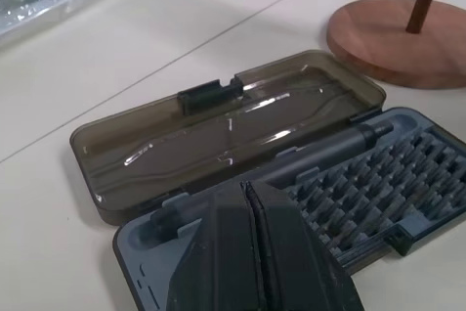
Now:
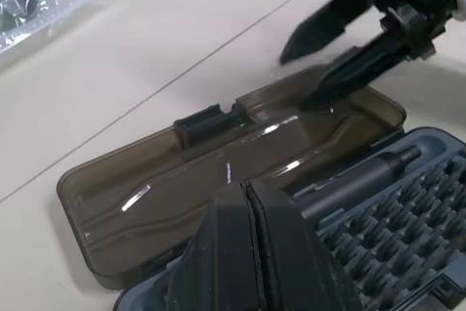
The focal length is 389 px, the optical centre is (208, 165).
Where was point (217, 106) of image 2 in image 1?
[217, 81]
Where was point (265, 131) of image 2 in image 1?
[259, 105]
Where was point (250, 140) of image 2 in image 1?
[245, 112]
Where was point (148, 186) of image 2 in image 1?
[150, 144]
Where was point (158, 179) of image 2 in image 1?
[160, 139]
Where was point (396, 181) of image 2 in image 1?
[368, 149]
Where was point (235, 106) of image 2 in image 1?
[234, 80]
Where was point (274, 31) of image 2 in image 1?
[276, 20]
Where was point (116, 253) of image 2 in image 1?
[119, 196]
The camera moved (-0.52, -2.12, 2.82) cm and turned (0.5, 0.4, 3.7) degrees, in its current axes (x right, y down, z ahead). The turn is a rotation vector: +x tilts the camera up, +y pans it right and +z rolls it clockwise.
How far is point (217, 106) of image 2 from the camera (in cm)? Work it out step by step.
In image 1: (217, 81)
Lens distortion: small
With the camera's turn undone = (217, 81) rotated by (-0.5, -0.4, -3.7) degrees = (209, 84)
Disparity in y = 84 − 106 = -22 px
Pixels from centre = 84 − 165 = -81 px
Depth = (focal length × move down − pixels from centre × move ahead) ÷ disparity = (389 × (-2.12) − (-81) × 2.82) ÷ (-22) = (-824.68 − (-228.42)) ÷ (-22) = -596.26 ÷ (-22) = 27.1 cm
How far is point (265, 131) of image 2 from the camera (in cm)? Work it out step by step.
In image 1: (259, 105)
Lens distortion: small
With the camera's turn undone = (259, 105) rotated by (-0.5, -0.4, -3.7) degrees = (252, 105)
Disparity in y = 105 − 131 = -26 px
Pixels from centre = 105 − 165 = -60 px
Depth = (focal length × move down − pixels from centre × move ahead) ÷ disparity = (389 × (-2.12) − (-60) × 2.82) ÷ (-26) = (-824.68 − (-169.2)) ÷ (-26) = -655.48 ÷ (-26) = 25.2 cm
